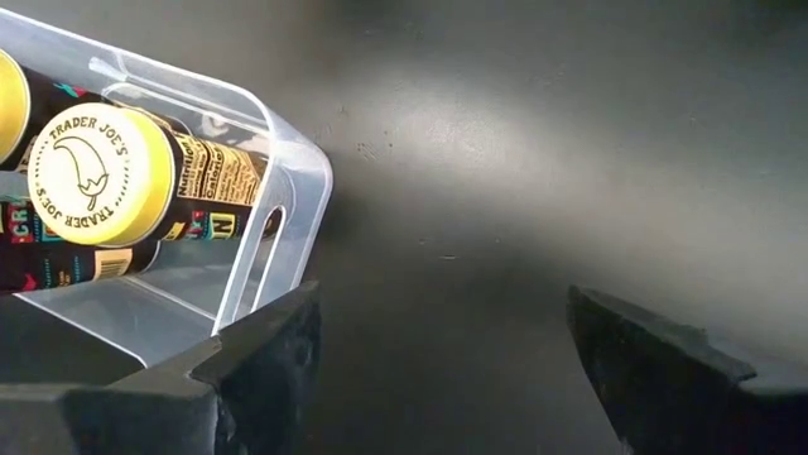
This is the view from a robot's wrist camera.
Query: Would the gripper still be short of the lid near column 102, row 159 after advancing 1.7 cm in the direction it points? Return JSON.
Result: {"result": true}
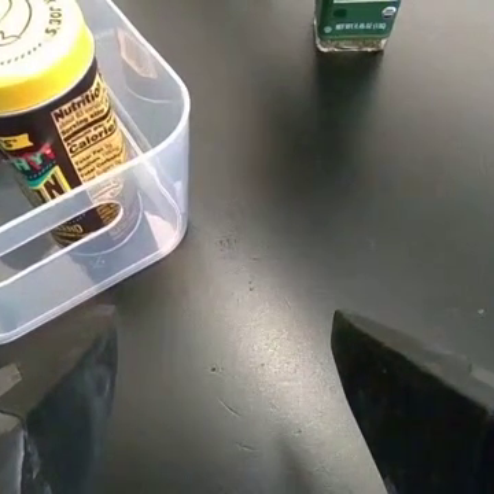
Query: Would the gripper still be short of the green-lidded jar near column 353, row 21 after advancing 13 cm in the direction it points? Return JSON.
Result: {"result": true}
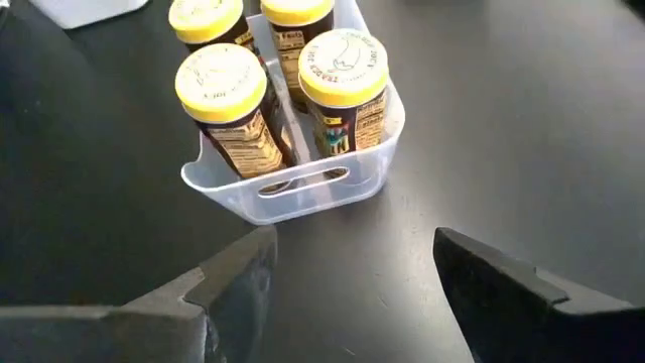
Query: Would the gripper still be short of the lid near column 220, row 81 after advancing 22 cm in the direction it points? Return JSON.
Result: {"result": false}
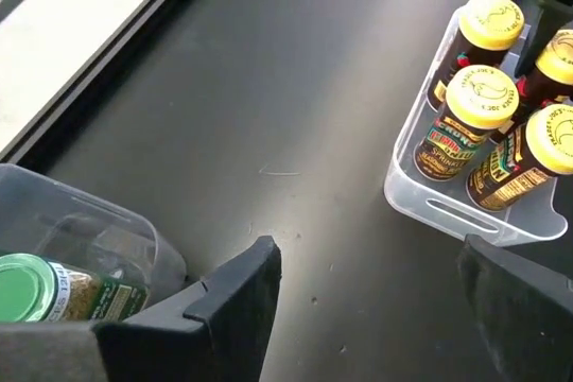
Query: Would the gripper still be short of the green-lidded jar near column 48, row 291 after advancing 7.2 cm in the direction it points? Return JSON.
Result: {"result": false}
